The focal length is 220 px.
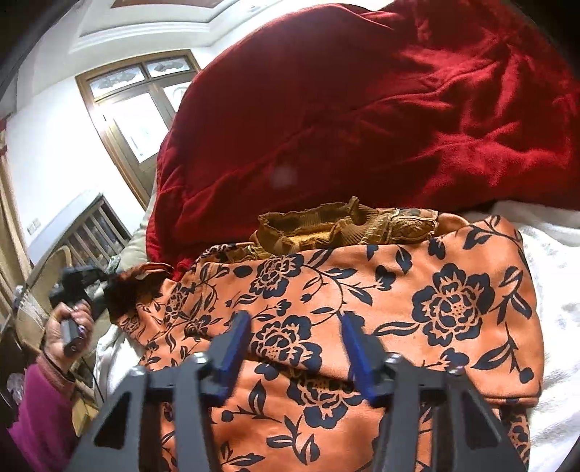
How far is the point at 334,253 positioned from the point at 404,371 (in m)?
0.161

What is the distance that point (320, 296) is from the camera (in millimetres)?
198

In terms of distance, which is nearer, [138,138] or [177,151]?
[177,151]

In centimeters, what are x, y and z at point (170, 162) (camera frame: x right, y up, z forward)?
(-28.2, 21.4, 42.4)

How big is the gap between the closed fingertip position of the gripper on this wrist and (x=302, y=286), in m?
0.087

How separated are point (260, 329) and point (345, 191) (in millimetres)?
177

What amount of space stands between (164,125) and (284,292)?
9.727 ft

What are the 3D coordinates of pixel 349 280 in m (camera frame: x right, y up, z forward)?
(0.051, -0.023, 0.198)

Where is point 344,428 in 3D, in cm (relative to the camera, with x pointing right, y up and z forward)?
(3.4, -11.5, 11.3)

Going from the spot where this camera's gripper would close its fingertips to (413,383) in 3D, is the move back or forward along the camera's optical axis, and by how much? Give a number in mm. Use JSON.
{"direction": "back", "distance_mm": 69}

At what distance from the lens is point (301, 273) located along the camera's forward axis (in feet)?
0.743

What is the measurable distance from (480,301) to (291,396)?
164 millimetres

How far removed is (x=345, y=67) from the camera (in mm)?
230

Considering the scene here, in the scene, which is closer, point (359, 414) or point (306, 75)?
point (359, 414)

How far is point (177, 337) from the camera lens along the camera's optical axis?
0.822ft

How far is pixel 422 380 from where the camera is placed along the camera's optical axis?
6.4cm

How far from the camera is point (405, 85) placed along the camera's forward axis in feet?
0.644

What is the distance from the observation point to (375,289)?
0.181 metres

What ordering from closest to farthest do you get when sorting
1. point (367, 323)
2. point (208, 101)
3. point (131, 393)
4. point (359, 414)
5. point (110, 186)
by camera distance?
1. point (131, 393)
2. point (359, 414)
3. point (367, 323)
4. point (208, 101)
5. point (110, 186)

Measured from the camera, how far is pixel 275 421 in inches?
5.39

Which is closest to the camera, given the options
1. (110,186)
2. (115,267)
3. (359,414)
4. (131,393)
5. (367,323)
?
(131,393)

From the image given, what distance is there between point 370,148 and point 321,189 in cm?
7.8

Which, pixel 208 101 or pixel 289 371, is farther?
pixel 208 101

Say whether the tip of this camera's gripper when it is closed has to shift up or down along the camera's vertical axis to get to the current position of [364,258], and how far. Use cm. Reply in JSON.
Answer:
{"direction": "up", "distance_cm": 3.4}

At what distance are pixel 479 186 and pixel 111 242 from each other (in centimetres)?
186.0

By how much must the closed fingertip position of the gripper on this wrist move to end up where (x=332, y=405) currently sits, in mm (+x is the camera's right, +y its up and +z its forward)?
(27, -69, 2)

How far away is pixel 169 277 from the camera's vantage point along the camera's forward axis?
1.310 feet
